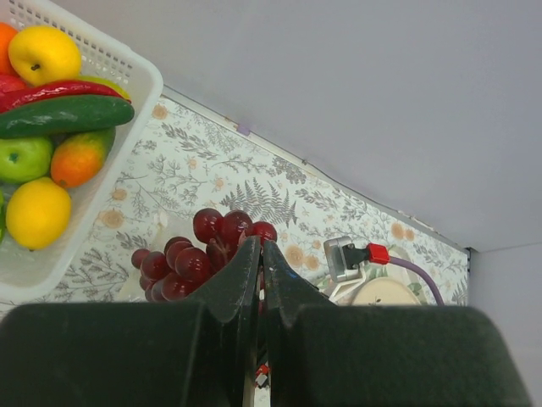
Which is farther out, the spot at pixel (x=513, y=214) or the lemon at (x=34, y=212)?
the spot at pixel (x=513, y=214)
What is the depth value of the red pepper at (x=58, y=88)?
41.4 centimetres
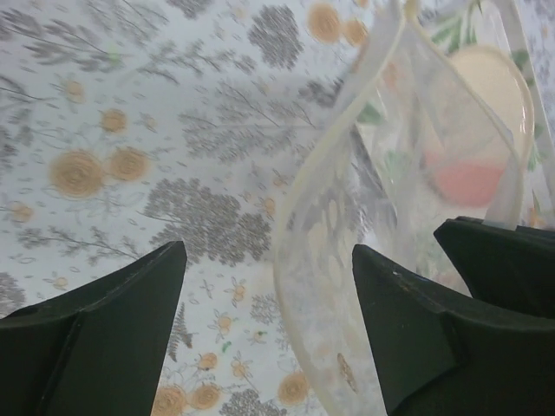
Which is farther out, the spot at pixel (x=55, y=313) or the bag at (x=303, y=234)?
the bag at (x=303, y=234)
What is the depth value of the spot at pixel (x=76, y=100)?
28.0 centimetres
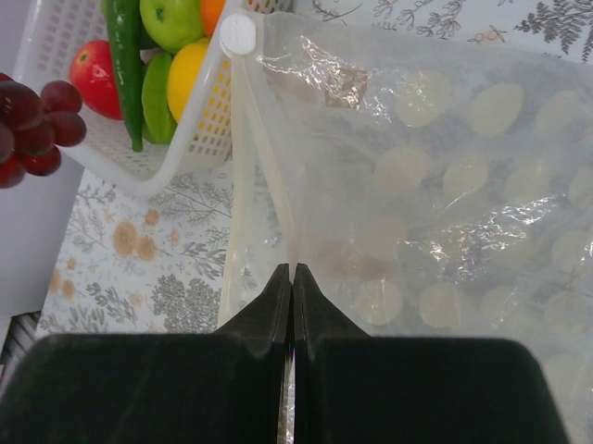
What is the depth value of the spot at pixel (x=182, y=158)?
30.2 centimetres
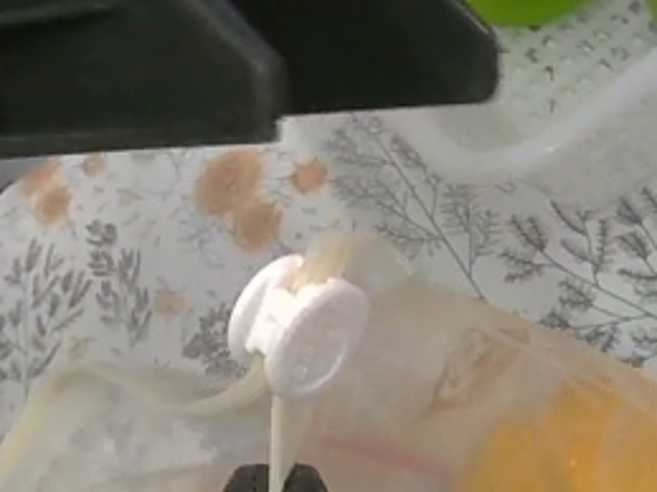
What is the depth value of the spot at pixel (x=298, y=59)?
21.9 centimetres
